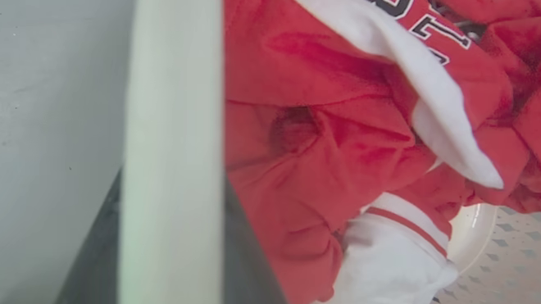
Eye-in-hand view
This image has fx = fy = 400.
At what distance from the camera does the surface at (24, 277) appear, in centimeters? 40.8 cm
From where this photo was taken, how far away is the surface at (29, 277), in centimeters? 41.1 cm
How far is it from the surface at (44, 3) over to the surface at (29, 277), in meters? 0.301 m
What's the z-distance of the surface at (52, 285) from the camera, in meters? 0.427 m
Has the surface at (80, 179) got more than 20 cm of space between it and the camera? yes
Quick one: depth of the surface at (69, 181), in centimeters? 40.9 cm
